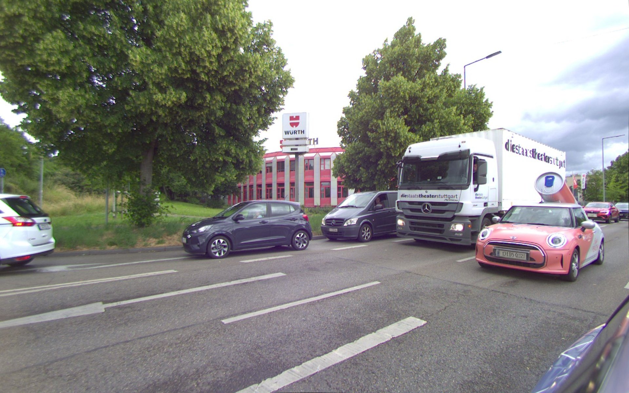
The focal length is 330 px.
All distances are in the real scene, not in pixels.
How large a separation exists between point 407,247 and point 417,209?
1319 mm

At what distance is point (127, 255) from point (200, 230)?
2559 mm

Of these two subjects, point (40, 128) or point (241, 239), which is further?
point (40, 128)

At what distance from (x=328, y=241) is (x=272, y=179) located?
32753 millimetres

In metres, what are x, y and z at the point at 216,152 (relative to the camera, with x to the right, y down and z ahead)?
(-3.27, -1.35, 11.35)

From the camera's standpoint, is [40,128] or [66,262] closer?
[66,262]

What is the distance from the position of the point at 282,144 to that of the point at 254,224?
63.4 feet

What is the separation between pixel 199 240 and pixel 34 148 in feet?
23.0

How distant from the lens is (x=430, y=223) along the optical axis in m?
9.78

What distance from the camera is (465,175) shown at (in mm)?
11080

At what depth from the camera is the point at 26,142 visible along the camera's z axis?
10.6 meters

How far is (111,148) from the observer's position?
42.6ft

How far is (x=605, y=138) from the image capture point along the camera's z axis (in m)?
48.1

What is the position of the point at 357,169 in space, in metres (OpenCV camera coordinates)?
(2.78, -1.34, 19.20)

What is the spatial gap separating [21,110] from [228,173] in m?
7.15

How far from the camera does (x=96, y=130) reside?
10616 mm

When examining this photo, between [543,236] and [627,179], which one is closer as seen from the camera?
[543,236]

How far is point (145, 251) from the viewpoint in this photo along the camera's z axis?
9922 mm

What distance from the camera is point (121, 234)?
10.0 m

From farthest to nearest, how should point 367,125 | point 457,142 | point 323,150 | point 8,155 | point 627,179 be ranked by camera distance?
1. point 627,179
2. point 323,150
3. point 8,155
4. point 367,125
5. point 457,142

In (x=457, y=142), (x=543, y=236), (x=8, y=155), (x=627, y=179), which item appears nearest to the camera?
(x=543, y=236)

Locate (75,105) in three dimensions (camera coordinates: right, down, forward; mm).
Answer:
(-6393, -2278, 8857)

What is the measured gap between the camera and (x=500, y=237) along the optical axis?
6491 mm
